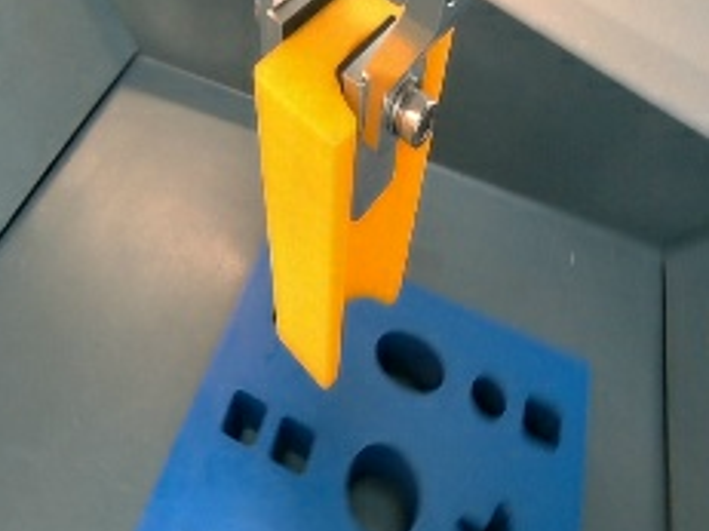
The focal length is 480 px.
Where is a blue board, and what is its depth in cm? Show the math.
Pixel: (428, 498)
Opposite edges: (171, 456), (581, 479)
Span in pixels = sqrt((581 - 171)^2 + (479 - 456)^2) = 411 px
Actual span: about 24.1 cm
Depth = focal length * actual span / span in pixels = 480 * 24.1 / 411 = 28.1 cm
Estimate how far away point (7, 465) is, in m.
0.330
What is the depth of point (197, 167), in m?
0.453
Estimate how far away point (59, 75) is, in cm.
46.6
